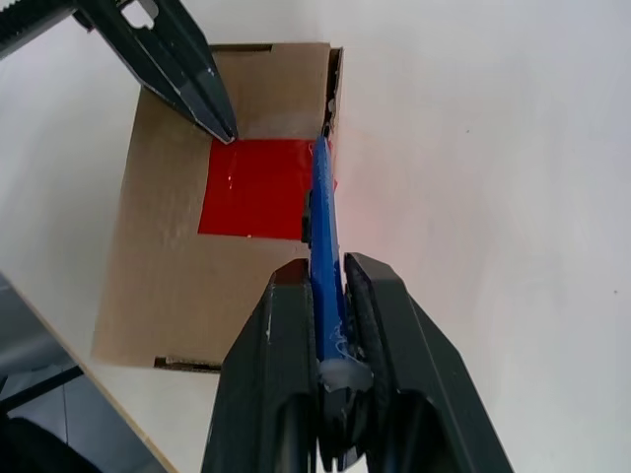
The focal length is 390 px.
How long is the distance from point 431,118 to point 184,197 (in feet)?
0.486

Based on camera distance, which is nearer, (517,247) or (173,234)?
(173,234)

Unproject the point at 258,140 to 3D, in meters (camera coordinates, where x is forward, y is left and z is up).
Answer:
(0.158, 0.020, 0.038)

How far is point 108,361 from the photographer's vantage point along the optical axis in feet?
0.466

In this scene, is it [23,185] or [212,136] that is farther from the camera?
[23,185]

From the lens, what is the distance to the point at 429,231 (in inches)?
8.29

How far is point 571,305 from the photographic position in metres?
0.196

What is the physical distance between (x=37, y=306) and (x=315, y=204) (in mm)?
208

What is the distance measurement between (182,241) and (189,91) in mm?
57

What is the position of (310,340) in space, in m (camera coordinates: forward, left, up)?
(0.064, 0.000, -0.017)

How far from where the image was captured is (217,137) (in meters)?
0.157

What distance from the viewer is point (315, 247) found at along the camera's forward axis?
88 millimetres

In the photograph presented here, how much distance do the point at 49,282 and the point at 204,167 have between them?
144 mm

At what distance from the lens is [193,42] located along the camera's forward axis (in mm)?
146

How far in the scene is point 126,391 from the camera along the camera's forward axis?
20.4cm

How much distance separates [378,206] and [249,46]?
10.3 centimetres

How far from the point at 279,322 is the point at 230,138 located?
110 mm

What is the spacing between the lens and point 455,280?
0.204 meters

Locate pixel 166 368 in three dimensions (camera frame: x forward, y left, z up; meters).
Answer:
(0.140, 0.052, -0.048)

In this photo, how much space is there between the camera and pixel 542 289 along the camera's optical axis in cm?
19.9

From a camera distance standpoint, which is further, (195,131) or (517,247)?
(517,247)
